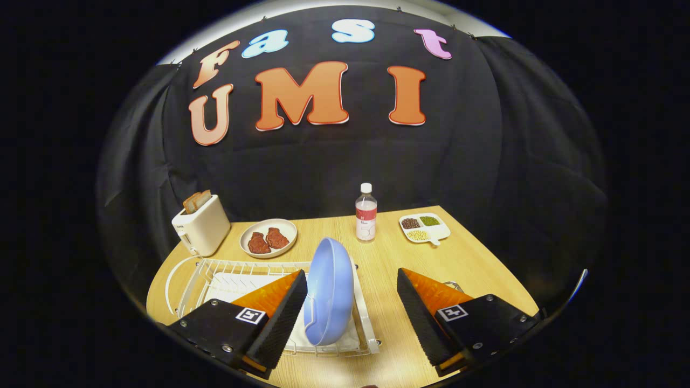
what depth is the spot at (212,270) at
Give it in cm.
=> 34 cm
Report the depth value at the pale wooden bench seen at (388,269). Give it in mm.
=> 397 mm
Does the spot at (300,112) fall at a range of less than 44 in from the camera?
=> yes
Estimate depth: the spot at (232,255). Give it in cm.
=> 42 cm
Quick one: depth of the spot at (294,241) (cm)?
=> 49 cm
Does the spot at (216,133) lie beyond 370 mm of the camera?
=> yes
